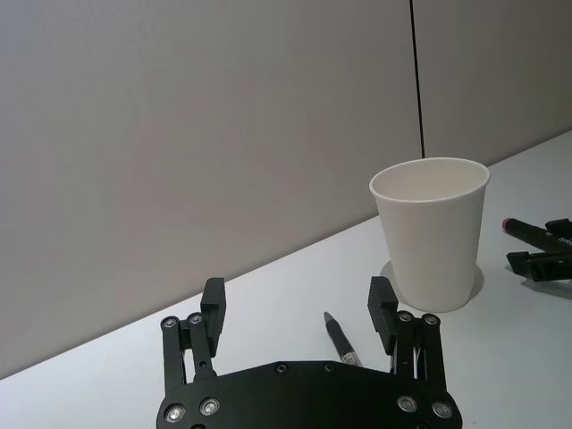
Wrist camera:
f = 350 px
How far back from the lens is the surface at [160, 57]?
1. 0.323 metres
2. 0.683 metres
1
Figure out whether the surface at [440, 206] or the surface at [526, 147] is nearer the camera.
1. the surface at [440, 206]
2. the surface at [526, 147]
1
Judging from the image, how far is the surface at [561, 158] from the surface at [440, 206]?
1. 0.959 metres
2. 0.618 metres
3. 0.398 metres
3
Measure the straight-line distance from the surface at [155, 137] to the surface at [85, 260].
1. 0.145 metres
2. 0.092 metres
3. 0.059 metres
1
What's the range from the camera to the surface at [561, 158]?
1. 3.968 metres
2. 1.990 metres
3. 0.998 metres
4. 0.500 metres
4
Can you tell if the surface at [365, 76] is closer to the camera than the surface at [85, 260]?
1. No
2. Yes
1
